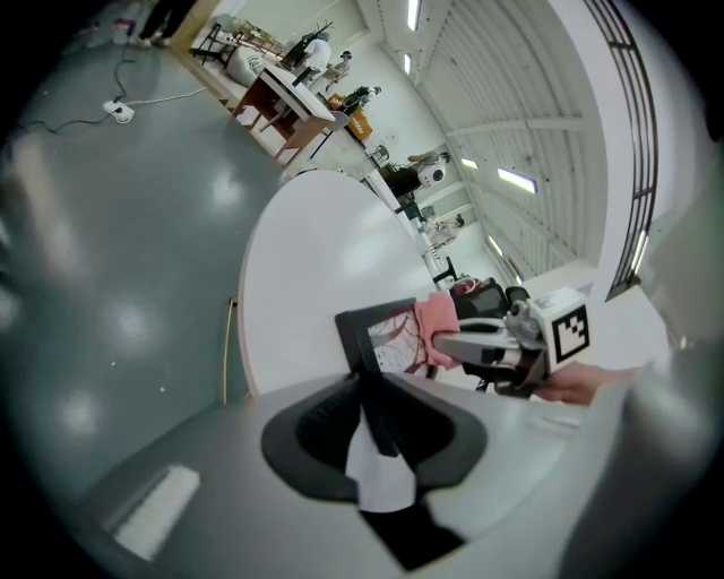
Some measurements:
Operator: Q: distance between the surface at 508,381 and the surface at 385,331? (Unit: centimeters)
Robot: 18.4 centimeters
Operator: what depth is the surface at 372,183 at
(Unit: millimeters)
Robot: 1115 millimeters
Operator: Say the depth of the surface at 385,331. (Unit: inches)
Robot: 5.8 inches
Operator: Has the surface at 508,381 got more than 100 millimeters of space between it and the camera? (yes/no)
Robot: yes
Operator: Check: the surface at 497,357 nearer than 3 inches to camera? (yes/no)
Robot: no
